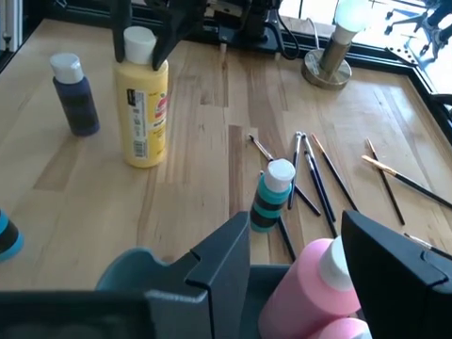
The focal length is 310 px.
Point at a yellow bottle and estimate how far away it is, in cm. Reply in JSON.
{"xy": [141, 83], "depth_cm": 28.4}
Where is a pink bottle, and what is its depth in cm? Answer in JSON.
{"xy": [314, 299], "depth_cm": 18.0}
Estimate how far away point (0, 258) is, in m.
0.273
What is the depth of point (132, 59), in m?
0.275
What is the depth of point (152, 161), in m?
0.371
